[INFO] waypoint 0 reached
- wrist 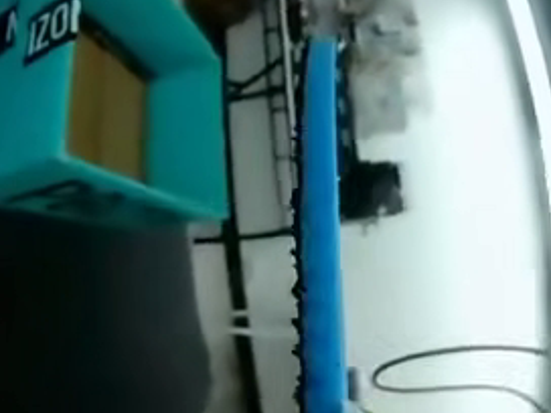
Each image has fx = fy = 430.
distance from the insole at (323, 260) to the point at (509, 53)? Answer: about 11.9 ft
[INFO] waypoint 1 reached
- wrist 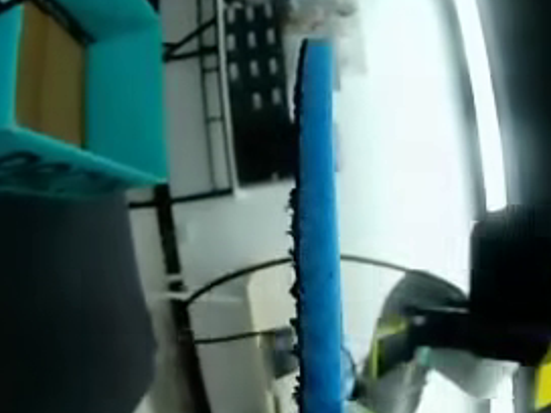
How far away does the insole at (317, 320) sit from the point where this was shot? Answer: about 0.2 ft
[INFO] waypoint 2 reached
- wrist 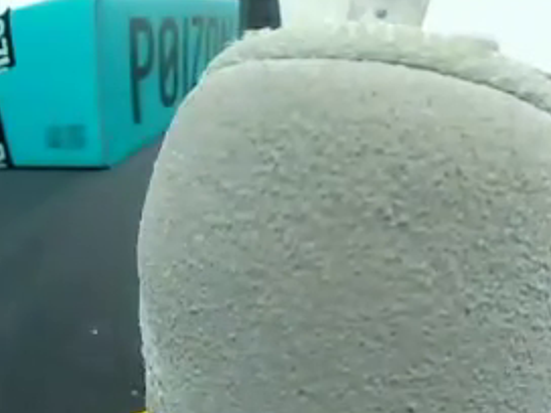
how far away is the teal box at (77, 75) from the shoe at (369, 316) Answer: about 1.2 ft
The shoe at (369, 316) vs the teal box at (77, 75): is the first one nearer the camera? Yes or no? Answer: yes
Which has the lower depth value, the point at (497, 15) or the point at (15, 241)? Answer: the point at (15, 241)
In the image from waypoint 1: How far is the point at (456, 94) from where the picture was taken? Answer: about 9.9 ft
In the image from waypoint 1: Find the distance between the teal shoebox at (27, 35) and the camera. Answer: about 1.6 ft
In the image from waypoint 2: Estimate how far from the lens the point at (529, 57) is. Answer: about 8.9 ft
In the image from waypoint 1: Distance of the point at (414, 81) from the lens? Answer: about 9.9 ft
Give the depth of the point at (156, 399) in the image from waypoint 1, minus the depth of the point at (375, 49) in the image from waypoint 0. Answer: -1.9 ft
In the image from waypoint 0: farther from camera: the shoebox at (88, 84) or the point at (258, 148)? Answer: the point at (258, 148)
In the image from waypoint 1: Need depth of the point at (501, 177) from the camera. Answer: about 8.4 ft
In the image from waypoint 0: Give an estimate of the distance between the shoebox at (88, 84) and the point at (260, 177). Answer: about 8.7 ft
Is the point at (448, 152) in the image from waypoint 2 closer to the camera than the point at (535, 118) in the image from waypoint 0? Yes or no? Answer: yes
